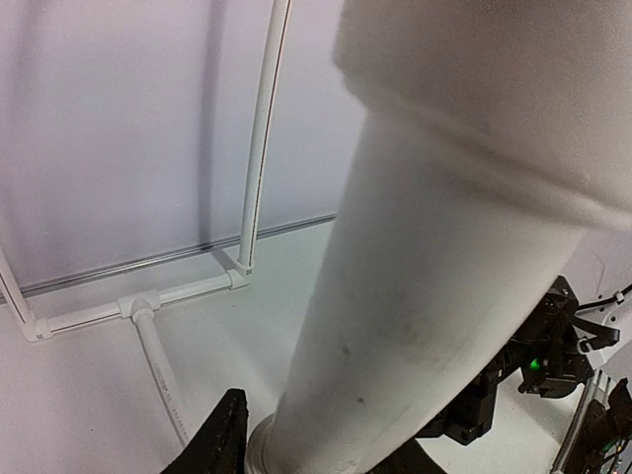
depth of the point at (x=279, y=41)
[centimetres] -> It's about 36.1cm away.
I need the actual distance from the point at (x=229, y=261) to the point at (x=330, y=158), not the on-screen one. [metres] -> Around 0.332m, point to point.
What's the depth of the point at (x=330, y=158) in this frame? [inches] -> The depth is 30.4in.
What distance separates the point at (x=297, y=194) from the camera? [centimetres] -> I'd say 77.3cm.
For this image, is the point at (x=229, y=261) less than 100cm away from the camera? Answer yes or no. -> yes
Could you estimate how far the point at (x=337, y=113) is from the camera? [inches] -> Close to 27.8in.
